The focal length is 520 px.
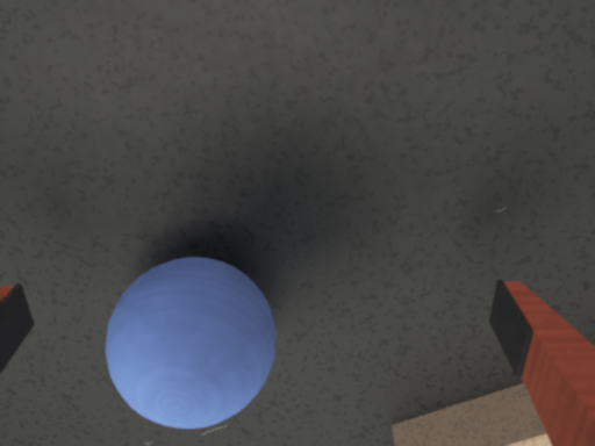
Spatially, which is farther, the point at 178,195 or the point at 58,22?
the point at 178,195

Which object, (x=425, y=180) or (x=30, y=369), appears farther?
(x=30, y=369)

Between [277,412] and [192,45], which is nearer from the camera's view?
[192,45]

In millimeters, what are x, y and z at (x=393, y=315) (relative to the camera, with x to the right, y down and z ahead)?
(29, 28, 158)

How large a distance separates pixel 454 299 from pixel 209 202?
0.077 m

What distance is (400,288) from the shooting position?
0.502ft

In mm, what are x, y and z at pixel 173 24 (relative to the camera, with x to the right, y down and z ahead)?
(-28, -44, 117)

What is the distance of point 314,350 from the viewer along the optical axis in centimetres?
16.6

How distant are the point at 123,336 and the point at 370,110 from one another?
0.078m

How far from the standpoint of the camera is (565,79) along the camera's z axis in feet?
0.399

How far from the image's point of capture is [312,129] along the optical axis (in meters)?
0.129

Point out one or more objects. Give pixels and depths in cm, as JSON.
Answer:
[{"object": "ball", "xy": [191, 343], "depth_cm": 11.5}]

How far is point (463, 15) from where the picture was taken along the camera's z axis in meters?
0.115

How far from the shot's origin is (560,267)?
5.84 inches

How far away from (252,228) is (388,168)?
0.040 meters

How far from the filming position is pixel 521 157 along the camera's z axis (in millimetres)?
132

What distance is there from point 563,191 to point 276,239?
0.077 meters

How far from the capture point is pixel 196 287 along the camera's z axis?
4.79 inches
